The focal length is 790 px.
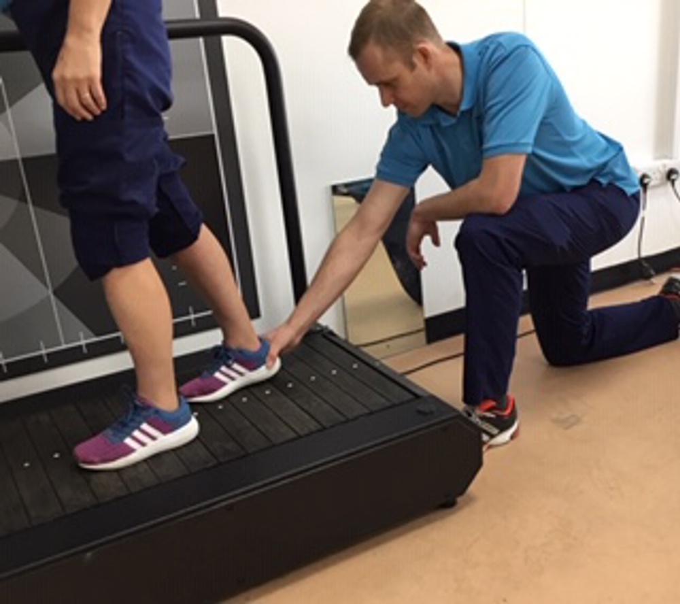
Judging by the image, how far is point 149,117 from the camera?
4.17ft

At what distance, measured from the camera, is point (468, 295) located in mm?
1646

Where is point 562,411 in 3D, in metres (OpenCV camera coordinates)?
(0.53, 0.26, 1.87)

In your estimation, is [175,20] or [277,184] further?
[277,184]

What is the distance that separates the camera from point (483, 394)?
66.2 inches

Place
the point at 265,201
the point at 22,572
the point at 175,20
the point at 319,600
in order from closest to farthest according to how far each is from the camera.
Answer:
the point at 22,572
the point at 319,600
the point at 175,20
the point at 265,201

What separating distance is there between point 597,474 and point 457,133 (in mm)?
769

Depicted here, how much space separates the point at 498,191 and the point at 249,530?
81 cm

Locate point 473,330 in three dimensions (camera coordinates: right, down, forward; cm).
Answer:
(28, 6, 164)

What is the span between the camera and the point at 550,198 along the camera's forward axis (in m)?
1.71

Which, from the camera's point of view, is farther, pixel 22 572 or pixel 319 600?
pixel 319 600

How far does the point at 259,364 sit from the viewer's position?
1650mm

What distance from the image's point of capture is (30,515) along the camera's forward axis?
1248 mm

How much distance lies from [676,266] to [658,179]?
361 millimetres

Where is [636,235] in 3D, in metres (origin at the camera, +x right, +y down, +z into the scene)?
(1.01, -0.23, 2.68)

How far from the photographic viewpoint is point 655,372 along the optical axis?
6.63 feet

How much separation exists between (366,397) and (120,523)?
21.5 inches

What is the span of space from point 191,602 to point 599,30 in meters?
2.02

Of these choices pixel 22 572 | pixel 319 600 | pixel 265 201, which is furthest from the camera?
pixel 265 201

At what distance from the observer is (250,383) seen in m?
1.66

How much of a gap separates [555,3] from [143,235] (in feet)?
5.16

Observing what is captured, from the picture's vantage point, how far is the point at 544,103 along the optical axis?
160 centimetres
